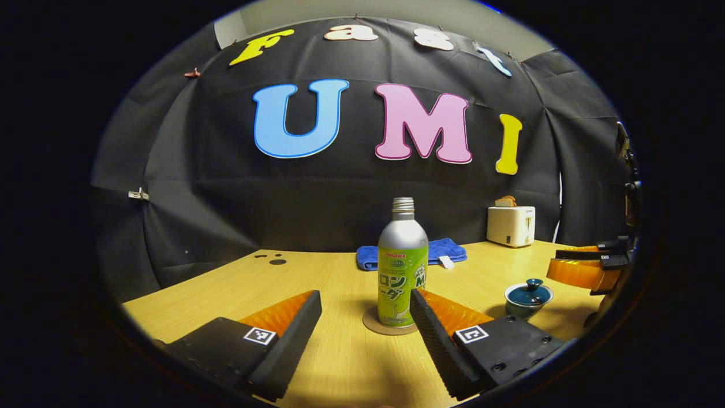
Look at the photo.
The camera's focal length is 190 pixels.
Q: Guess how far the spot at (x=376, y=106) is from the lens.
A: The depth is 52 cm.
Q: How far does the spot at (x=490, y=288) lie from the point of view of this shot?
A: I'd say 26 cm.
Q: Which is further off, the spot at (x=459, y=190) or the spot at (x=322, y=337)?
A: The spot at (x=459, y=190), it's more distant.
Q: What's the camera's distance to the spot at (x=382, y=72)?
A: Somewhere near 50 cm.
Q: camera to the spot at (x=436, y=160) distance pls
A: About 56 cm from the camera.
Q: Give the depth of the spot at (x=435, y=307) relative to the camera.
A: The camera is 10 cm from the spot at (x=435, y=307).
